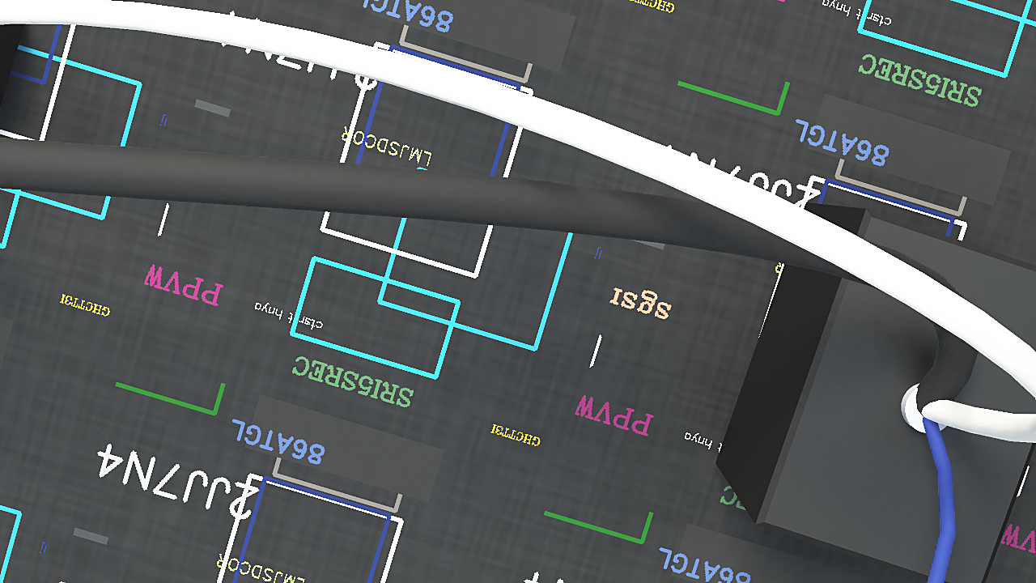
Question: How far back from the lens is the spot at [834, 444]? Reply in plain English.
Answer: Approximately 18.0 inches.

Question: The spot at [750, 405] vs the spot at [883, 225], which is nearer the lens? Reply in plain English.
Answer: That's the spot at [883, 225].

Question: Taking the spot at [859, 355] as the reference, how far behind it is the spot at [8, 559] in depth? Reply in plain English.
Answer: Depth difference is 4.3 inches.

Question: What's the depth to the spot at [794, 361]? Reply in plain English.
Answer: It's about 19.0 inches away.

Question: I'd like to know the distance between the spot at [8, 559] and the spot at [834, 444]. Reply in plain English.
Answer: That's roughly 12.8 inches.

Question: Depth to the spot at [582, 121], please. Reply in plain English.
Answer: Depth: 12.7 inches.

Question: Next, the distance between the spot at [750, 405] and the spot at [859, 355]. Reply in plain English.
Answer: Somewhere around 3.2 inches.

